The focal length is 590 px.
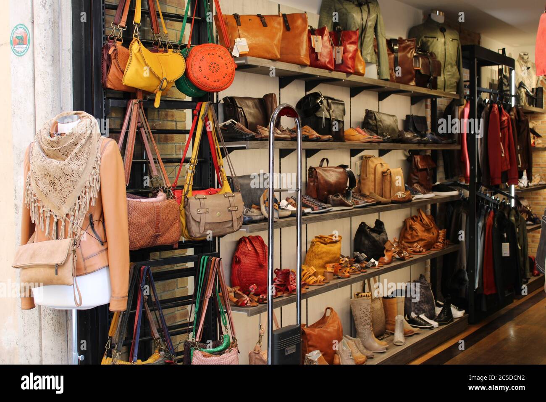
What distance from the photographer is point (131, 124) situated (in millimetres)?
2777

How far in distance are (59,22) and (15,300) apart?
1.45 m

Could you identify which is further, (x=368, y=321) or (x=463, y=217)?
(x=463, y=217)

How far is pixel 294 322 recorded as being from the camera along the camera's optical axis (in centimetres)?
456

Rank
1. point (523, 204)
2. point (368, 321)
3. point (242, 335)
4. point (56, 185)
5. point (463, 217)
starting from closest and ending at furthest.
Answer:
point (56, 185) < point (242, 335) < point (368, 321) < point (463, 217) < point (523, 204)

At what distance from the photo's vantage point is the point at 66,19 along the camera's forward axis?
2857mm

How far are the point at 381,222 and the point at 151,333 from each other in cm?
266

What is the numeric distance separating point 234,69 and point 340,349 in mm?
2184

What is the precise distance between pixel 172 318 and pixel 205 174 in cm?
86

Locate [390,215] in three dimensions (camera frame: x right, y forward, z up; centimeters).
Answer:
(114, 567, -14)

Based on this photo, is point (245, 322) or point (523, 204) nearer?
point (245, 322)

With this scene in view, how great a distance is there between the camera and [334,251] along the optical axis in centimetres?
449

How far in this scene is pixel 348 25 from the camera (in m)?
4.64

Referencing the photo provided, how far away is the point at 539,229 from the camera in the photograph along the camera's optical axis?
7.77 meters

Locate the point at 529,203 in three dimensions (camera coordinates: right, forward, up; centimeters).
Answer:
(374, 852, -4)

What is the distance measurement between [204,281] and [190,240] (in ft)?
1.02

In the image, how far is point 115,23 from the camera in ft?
9.14

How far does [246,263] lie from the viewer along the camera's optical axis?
12.4 ft

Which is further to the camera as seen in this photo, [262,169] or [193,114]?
[262,169]

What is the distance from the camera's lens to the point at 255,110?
3.79 m

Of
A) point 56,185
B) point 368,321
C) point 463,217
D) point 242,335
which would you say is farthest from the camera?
point 463,217

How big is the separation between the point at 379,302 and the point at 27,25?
3.49 metres

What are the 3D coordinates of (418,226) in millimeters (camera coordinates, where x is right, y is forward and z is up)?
(1403, 5633, -244)
